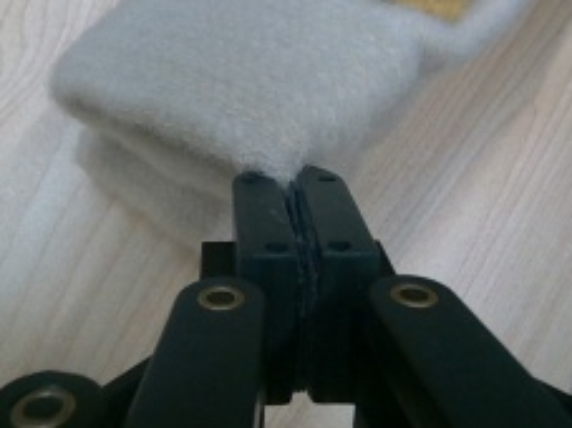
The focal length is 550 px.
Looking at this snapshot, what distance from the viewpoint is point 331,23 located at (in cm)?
14.8

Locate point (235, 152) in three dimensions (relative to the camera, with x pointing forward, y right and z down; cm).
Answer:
(11.4, -1.1, -1.3)

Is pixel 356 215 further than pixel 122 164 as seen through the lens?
No

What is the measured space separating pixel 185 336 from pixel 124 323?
0.099 meters

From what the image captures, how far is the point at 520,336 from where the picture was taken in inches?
6.83

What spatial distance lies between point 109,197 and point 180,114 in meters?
0.062

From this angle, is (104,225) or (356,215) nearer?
(356,215)

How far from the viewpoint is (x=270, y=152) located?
0.379ft

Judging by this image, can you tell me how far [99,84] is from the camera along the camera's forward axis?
120 mm

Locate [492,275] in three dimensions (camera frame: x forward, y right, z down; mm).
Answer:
(176, 64, 19)

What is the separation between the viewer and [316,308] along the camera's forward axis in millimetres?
85

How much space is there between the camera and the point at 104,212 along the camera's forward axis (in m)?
0.165

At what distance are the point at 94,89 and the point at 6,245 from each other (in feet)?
0.222

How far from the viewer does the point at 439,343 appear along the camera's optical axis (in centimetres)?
6.8

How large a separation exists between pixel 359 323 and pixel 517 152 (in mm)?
128

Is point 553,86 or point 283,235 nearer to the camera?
point 283,235

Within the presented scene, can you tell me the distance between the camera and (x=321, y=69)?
13.7cm
